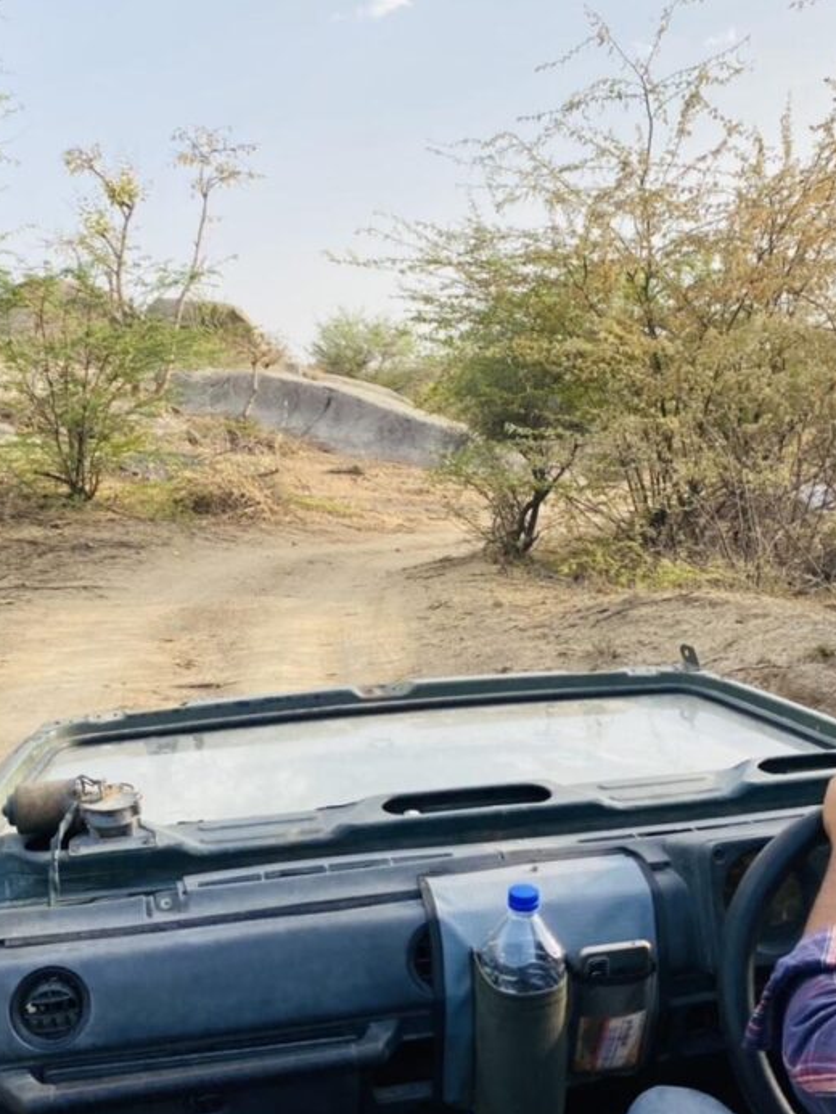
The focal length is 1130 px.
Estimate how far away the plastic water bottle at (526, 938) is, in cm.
167.8
